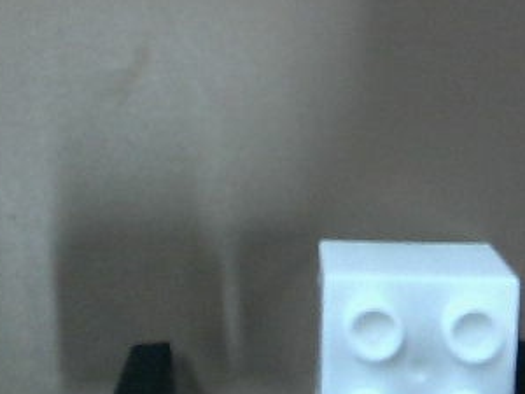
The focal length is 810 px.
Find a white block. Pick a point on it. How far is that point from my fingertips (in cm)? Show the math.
Where the fingertips would meet: pixel (349, 371), depth ≈ 16.0 cm
White block: pixel (419, 317), depth ≈ 13.8 cm
Forward = object depth - fingertip depth = 13.8 - 16.0 = -2.2 cm
Right of the fingertips ≈ 1.0 cm
Down from the fingertips ≈ -1.7 cm
Distance = √(forward² + right² + down²) = √((-2.2)² + 1.0² + (-1.7)²) = 3.0 cm
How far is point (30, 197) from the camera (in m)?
0.154
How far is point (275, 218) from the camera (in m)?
0.155
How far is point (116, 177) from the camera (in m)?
0.154
